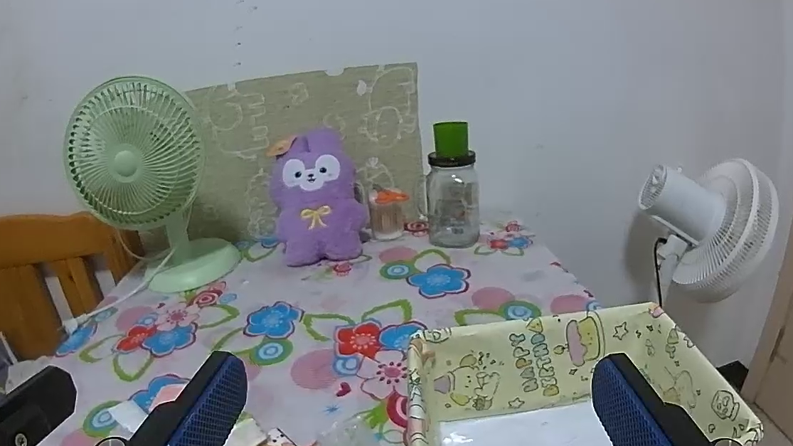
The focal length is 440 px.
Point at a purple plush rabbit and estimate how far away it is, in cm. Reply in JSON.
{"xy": [321, 220], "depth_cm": 64.0}
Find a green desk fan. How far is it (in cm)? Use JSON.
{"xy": [135, 149], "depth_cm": 47.3}
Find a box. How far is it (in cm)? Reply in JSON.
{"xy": [479, 374], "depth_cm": 31.0}
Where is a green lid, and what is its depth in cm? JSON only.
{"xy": [451, 136], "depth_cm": 62.5}
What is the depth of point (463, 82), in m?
0.730
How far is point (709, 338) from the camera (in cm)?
106.0
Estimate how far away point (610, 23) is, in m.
0.717
